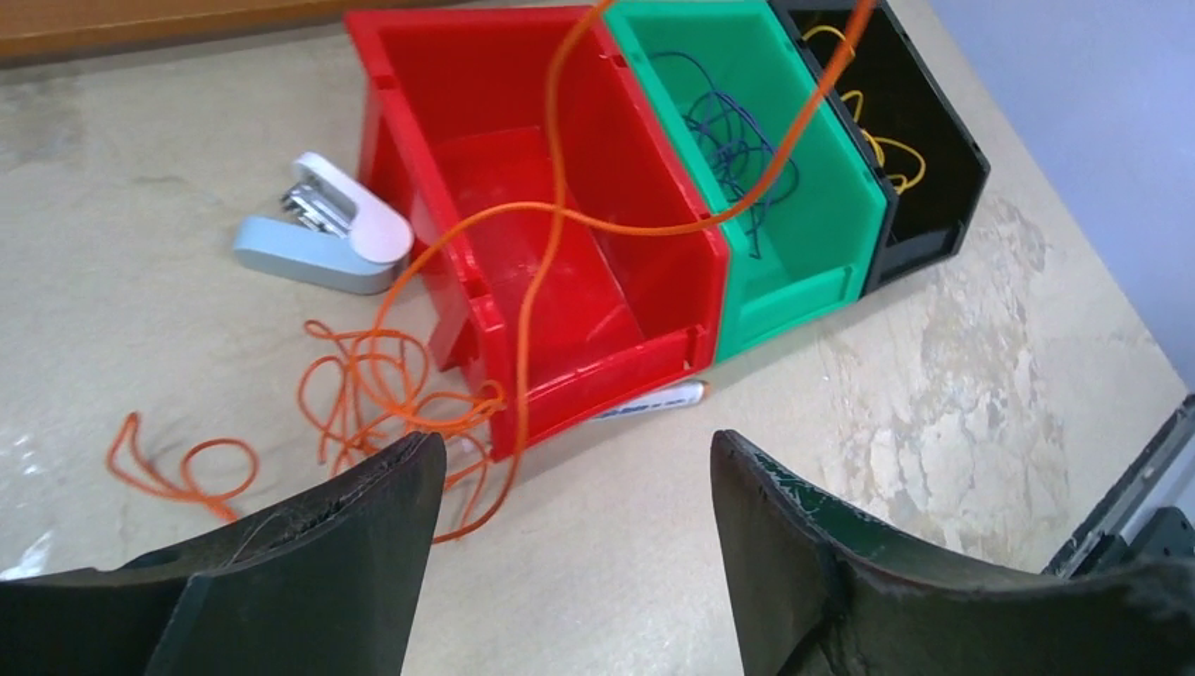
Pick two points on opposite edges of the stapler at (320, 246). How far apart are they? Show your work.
Actual size ≈ 4.8 cm
Opposite edges: (297, 279), (364, 188)
Size in the image = √((364 - 297)² + (279 - 188)²) = 113 px
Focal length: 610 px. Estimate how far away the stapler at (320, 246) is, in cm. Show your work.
Distance from the camera = focal length × actual size / size in the image = 610 × 4.8 / 113 = 25.9 cm
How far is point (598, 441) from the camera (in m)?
0.30
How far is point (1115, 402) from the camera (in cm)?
49.9
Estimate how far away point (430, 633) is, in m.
0.24
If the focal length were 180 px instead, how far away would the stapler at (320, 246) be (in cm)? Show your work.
Distance from the camera = focal length × actual size / size in the image = 180 × 4.8 / 113 = 7.6 cm
